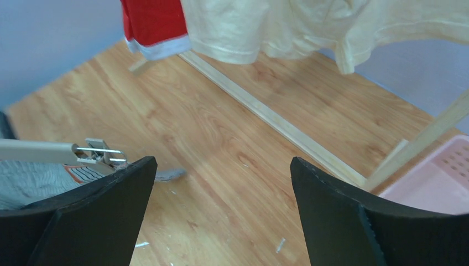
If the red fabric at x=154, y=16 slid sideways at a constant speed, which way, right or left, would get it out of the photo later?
right
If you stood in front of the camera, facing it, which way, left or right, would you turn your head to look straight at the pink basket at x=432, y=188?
left
